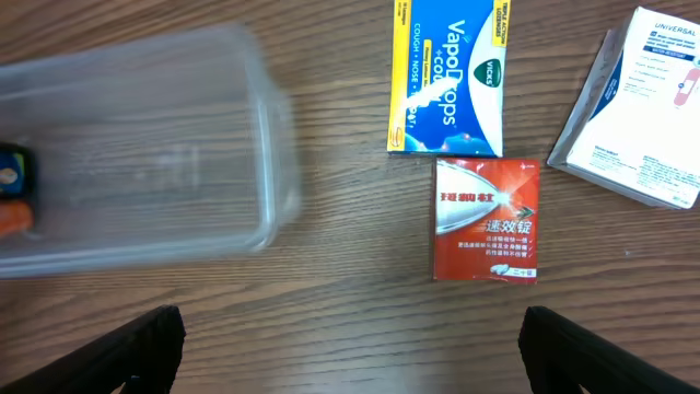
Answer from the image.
[request] What's the sideways correction so the jaws line up with the red packet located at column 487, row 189 (inches)? Roughly is fine. Number only. Use signs: + is right.
[reply] 4
[request] Give the two-axis move, ignoring depth, that centers the gripper on the container located at column 149, row 119. Report lengths in inches. Roughly is fine. Number only. Use signs: + is right and down.
[reply] (-7, 0)
[request] Distance the end effector must still advance to come level with the red packet (inches)? Roughly is fine. Number only.
[reply] 6
